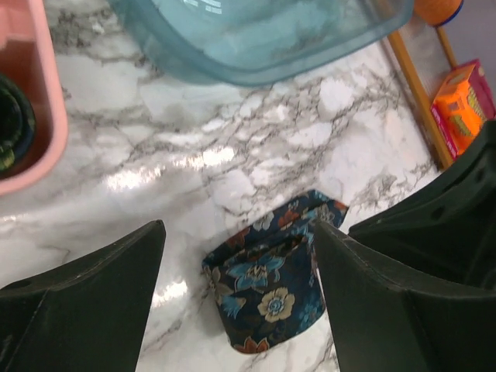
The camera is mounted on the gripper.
nearer jaws the teal bin at (x=246, y=43) vs the fabric at (x=260, y=273) - the fabric
the pink tray at (x=26, y=48) depth along approach from the jaw tips - 5.1 centimeters
sideways offset of the pink tray at (x=26, y=48) from fingertips - 9.2 centimeters left
